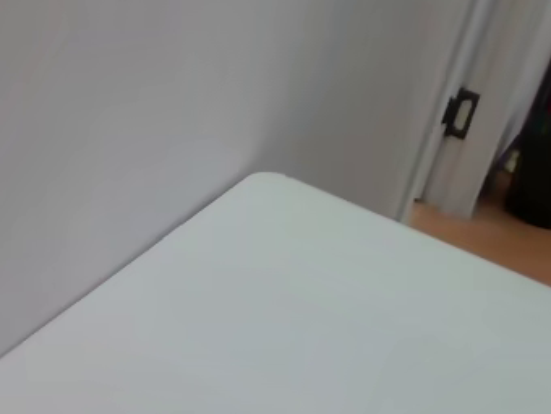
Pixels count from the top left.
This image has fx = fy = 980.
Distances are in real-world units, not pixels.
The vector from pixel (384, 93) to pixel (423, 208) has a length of 1223 millimeters.
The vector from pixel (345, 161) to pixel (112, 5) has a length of 589 millimeters.
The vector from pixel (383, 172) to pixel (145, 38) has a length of 749 millimeters.
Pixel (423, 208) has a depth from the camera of 2297 millimeters.
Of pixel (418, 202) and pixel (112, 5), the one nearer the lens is pixel (112, 5).
